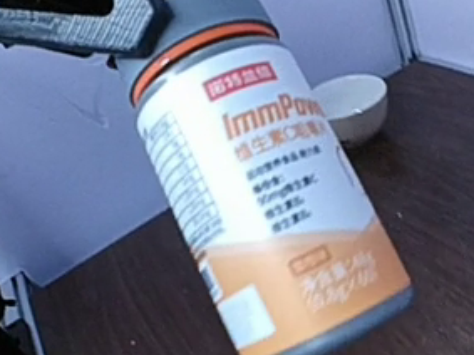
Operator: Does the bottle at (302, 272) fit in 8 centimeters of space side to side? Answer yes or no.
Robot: yes
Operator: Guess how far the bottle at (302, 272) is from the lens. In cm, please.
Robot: 14.1 centimeters
